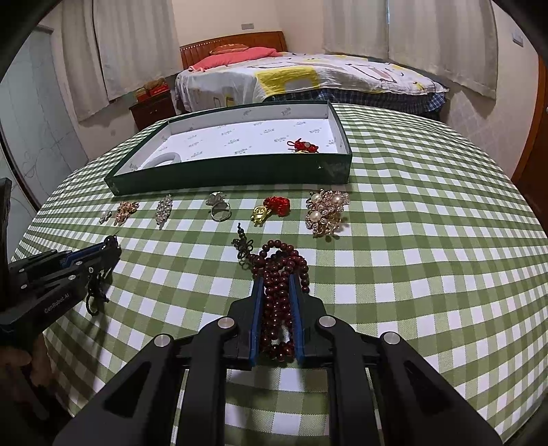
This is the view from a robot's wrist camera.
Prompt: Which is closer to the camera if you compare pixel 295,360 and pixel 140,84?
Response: pixel 295,360

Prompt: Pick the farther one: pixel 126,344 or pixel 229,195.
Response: pixel 229,195

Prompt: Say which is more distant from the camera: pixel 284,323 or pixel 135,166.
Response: pixel 135,166

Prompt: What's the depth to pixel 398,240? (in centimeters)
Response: 15.1

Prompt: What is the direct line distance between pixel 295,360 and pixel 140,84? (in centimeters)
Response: 260.0

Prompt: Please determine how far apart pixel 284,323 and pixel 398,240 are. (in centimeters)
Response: 11.2

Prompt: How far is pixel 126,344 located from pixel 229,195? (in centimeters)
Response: 17.0

